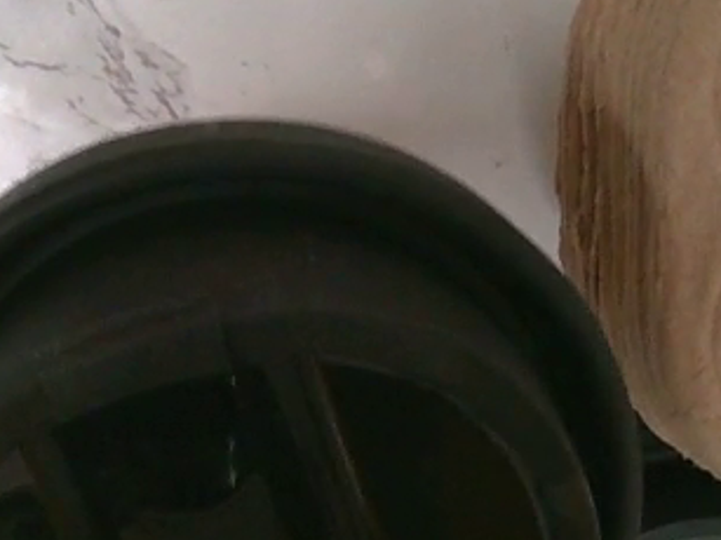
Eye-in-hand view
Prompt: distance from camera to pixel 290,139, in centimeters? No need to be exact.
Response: 9 cm

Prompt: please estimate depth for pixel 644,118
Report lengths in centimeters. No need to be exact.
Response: 13 cm

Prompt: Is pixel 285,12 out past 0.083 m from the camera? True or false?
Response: true

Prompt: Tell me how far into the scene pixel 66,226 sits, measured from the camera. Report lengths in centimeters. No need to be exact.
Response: 9 cm

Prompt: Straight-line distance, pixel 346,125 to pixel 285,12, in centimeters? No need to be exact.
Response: 3 cm

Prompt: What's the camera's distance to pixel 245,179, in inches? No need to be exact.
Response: 4 in

